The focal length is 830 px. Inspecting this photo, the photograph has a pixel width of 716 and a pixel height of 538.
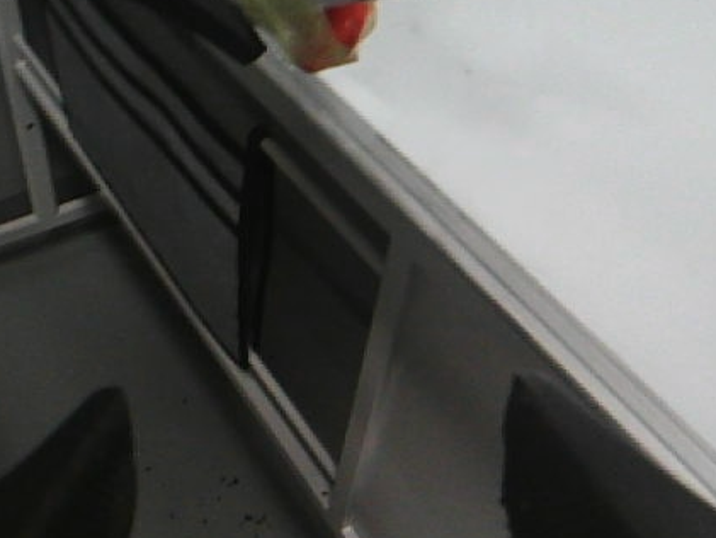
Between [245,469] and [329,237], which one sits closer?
[329,237]

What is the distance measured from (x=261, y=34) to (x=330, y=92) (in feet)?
0.566

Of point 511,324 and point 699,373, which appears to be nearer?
point 699,373

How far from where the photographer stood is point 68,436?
96 mm

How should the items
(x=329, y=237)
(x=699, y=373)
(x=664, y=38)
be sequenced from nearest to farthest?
(x=699, y=373) < (x=664, y=38) < (x=329, y=237)

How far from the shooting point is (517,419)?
4.30 inches

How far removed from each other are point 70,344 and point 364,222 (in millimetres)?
918

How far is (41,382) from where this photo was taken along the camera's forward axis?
1.240 meters

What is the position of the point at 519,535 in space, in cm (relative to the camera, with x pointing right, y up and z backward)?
(2.1, -3.4, -11.2)

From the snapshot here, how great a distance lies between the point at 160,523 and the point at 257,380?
17.61 inches

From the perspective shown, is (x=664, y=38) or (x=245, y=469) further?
(x=245, y=469)

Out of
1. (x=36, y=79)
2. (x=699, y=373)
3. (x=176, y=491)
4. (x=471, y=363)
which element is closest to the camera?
(x=699, y=373)

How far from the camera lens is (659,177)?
0.315 m

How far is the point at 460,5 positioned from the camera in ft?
1.218

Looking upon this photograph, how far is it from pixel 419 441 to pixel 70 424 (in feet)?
1.505

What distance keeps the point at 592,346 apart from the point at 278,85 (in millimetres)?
197

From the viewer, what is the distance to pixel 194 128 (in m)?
0.629

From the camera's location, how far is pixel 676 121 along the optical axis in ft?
1.038

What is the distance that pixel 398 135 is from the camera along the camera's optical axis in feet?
1.221

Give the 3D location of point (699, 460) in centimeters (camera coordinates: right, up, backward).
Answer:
(11.4, -6.3, -29.0)

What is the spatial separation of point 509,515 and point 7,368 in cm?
126.4

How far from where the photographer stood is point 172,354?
125.6 cm

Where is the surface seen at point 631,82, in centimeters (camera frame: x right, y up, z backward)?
(10.7, 7.3, -32.8)
